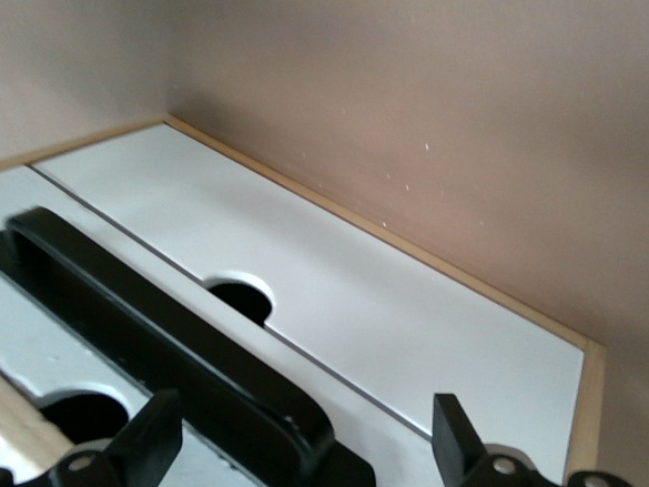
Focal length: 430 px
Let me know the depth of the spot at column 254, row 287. ~0.24 meters.
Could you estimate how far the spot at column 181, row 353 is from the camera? ~0.17 meters.
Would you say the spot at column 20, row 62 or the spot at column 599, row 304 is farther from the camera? The spot at column 20, row 62.
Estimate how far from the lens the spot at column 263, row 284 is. ~0.23 meters.
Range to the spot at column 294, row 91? ~0.27 meters.
